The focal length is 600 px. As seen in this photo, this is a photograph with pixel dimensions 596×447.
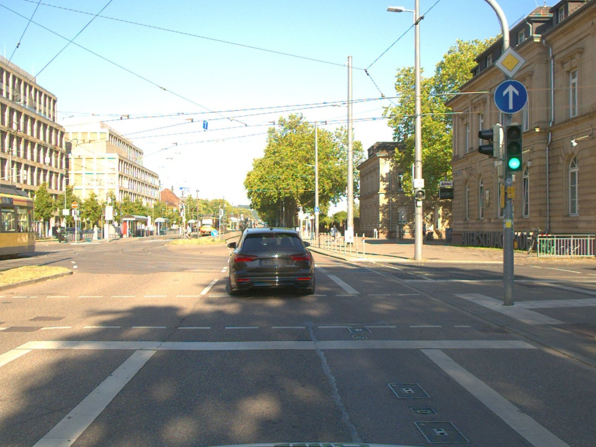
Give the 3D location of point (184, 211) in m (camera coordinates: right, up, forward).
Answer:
(-11.12, 1.09, 58.84)

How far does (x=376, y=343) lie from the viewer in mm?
7808

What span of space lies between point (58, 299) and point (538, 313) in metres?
9.35

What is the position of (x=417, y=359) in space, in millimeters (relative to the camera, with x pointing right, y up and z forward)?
(1375, -1486, 6942)

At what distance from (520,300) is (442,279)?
433cm

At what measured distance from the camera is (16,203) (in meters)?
29.2

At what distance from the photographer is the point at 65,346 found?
7.51 meters

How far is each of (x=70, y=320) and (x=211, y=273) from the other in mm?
9146

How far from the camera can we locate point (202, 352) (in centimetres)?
728

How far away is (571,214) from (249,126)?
16.1m

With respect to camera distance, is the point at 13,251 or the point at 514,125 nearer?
the point at 13,251

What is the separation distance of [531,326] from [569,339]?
106cm

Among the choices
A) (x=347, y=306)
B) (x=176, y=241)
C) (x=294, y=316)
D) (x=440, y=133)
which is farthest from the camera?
(x=440, y=133)

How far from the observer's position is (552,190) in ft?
98.7

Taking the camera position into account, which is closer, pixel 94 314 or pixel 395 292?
pixel 94 314

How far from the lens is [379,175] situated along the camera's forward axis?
73.6 meters

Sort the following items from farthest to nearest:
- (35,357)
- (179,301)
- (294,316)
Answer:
(179,301) > (294,316) > (35,357)

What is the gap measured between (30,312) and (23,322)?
1.10 m

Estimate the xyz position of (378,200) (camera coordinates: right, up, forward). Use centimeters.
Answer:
(981, 266, 7379)

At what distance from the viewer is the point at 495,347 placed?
747 cm

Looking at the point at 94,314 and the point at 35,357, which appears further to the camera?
the point at 94,314

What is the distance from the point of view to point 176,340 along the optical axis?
7.96m

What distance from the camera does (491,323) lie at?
9.43 metres
